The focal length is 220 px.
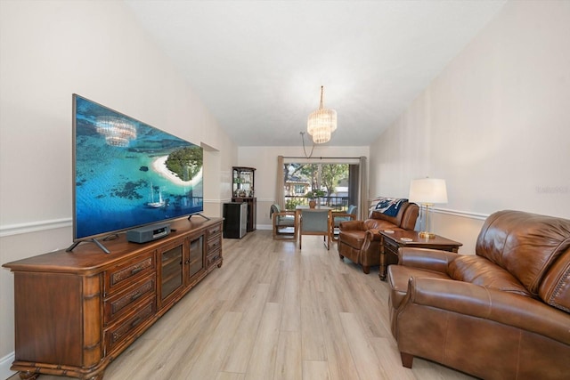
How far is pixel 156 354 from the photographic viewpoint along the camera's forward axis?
4.95ft

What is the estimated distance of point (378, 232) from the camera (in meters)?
2.97

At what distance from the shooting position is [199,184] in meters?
2.99

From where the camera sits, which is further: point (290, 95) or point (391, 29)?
point (290, 95)

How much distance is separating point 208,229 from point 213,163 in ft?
8.12

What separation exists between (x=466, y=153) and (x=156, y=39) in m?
4.01

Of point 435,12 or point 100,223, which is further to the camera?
point 435,12

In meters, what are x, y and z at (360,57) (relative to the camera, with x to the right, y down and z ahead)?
(1.02, -1.81, 2.94)

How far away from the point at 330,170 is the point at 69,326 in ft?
19.3

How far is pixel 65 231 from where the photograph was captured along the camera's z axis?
1668mm

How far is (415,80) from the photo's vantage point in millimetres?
3316

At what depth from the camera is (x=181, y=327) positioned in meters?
1.81

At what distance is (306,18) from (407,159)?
9.32ft

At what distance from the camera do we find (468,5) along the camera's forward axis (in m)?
2.19

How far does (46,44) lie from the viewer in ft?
4.97

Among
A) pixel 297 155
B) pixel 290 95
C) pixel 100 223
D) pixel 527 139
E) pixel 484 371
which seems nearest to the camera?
pixel 484 371

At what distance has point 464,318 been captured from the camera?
123 cm

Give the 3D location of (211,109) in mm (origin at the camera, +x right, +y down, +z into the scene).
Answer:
(-1430, -1560, 4199)

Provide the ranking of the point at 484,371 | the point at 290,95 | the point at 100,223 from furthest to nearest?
the point at 290,95 → the point at 100,223 → the point at 484,371

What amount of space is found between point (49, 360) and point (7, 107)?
1.52m

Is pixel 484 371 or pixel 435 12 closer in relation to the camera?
pixel 484 371

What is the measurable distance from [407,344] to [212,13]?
3468mm

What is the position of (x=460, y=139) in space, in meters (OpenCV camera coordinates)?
(2.15, -0.62, 2.64)
